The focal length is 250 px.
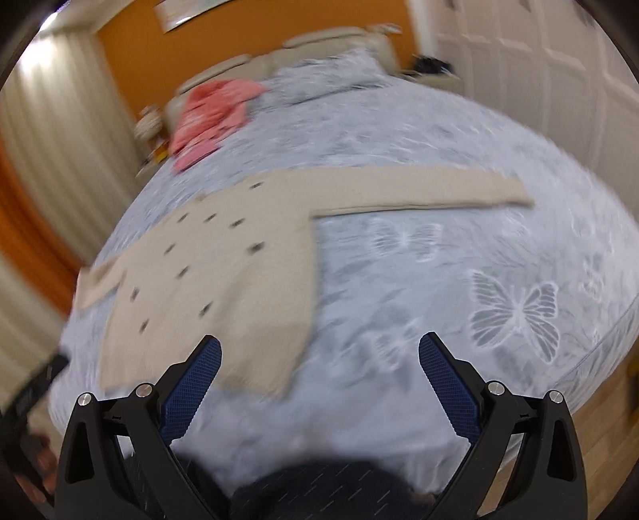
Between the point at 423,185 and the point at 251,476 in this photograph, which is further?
the point at 423,185

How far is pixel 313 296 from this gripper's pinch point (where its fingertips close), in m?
0.19

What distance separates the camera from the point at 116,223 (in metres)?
1.34

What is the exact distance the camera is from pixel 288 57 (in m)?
1.28

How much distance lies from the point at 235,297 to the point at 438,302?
0.27 m

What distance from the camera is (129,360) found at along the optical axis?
0.31 m

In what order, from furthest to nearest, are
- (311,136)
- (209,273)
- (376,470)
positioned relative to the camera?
(311,136), (209,273), (376,470)

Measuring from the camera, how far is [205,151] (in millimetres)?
983

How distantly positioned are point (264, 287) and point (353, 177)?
298 millimetres

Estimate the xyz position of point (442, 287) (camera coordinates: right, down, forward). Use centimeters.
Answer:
(14.8, 2.2, 27.7)

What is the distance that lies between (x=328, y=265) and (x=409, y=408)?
21.5 cm

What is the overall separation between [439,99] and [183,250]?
3.550 ft

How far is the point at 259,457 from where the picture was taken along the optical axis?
200 millimetres

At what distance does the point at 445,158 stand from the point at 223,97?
1406 mm

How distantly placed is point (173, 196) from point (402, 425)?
925 mm

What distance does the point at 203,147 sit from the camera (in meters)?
1.00

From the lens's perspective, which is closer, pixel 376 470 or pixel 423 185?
pixel 376 470

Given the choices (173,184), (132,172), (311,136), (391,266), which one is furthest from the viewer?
(132,172)

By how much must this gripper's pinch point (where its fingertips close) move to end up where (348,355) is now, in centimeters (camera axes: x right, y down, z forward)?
(2.8, 5.6, 12.7)

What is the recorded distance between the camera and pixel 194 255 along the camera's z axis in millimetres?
444

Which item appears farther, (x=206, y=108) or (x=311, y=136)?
(x=206, y=108)

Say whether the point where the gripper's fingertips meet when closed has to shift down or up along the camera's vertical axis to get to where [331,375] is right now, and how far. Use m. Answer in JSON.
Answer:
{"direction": "down", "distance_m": 0.076}

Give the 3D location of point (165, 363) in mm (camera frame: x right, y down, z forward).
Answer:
(-230, 139, 293)

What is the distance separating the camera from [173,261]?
0.46m

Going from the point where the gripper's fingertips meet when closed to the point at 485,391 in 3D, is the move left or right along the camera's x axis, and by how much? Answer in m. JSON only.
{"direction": "right", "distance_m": 0.055}

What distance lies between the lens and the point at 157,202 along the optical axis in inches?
30.75

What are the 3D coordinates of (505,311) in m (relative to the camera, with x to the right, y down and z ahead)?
(0.214, 0.050, 0.227)
